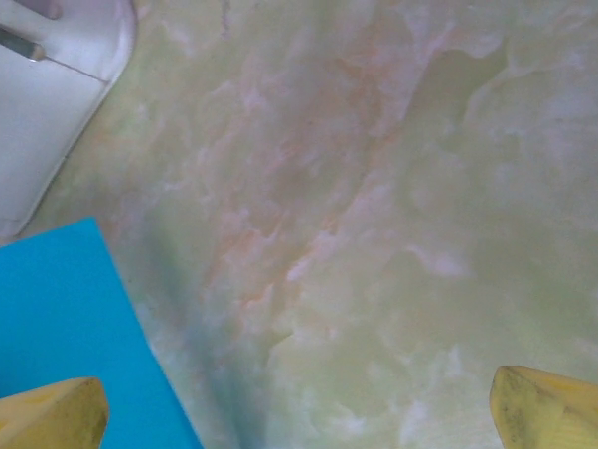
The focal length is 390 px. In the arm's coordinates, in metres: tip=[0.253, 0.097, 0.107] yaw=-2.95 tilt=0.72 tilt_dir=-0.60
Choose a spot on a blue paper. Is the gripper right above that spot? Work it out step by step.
Blue paper: at (52, 317)
Spot straight below the gripper: (408, 327)
Error right in the picture ≈ -0.154 m
Error up in the picture ≈ 0.005 m
Picture right, in the arm's axes = (cos(yaw), sin(yaw)) = (cos(-2.95), sin(-2.95)) = (-0.982, -0.190)
Picture up, in the arm's axes = (-sin(yaw), cos(yaw)) = (0.190, -0.982)
Move = error right · picture right + error up · picture up = -0.154 · (-0.982, -0.190) + 0.005 · (0.190, -0.982) = (0.152, 0.024) m
Goal = tip + move = (0.253, 0.097) + (0.152, 0.024) = (0.405, 0.121) m
Length of the move = √(0.152² + 0.024²) = 0.154 m
Lined up (within 0.02 m)? 0.154 ≥ 0.02, so no
